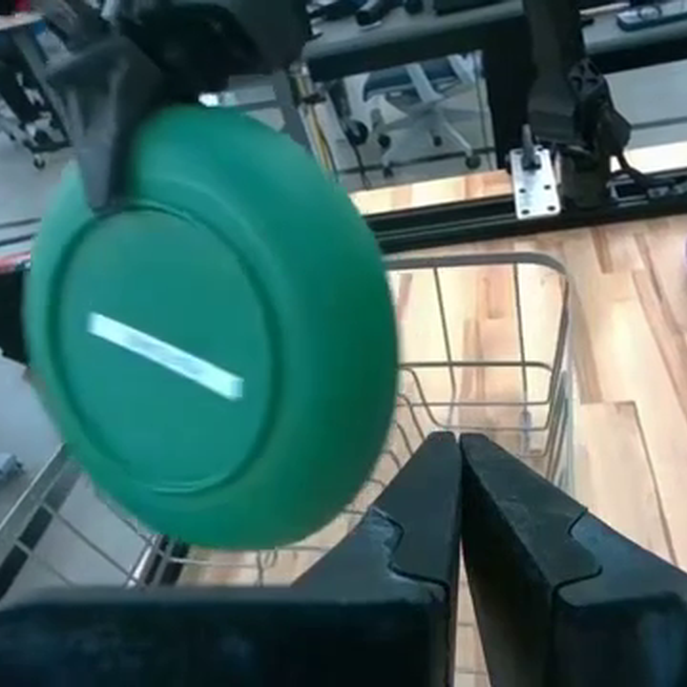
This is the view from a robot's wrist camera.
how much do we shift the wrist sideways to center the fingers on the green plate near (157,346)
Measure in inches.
Approximately 5.0 inches left.
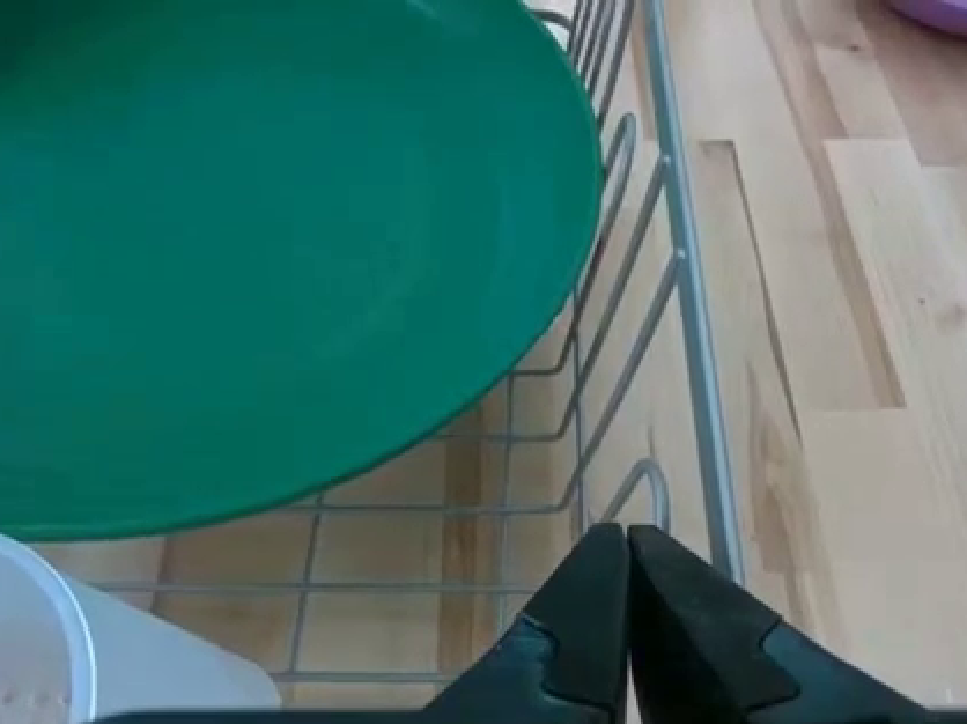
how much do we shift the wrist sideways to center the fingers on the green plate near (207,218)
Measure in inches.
Approximately 4.7 inches left.
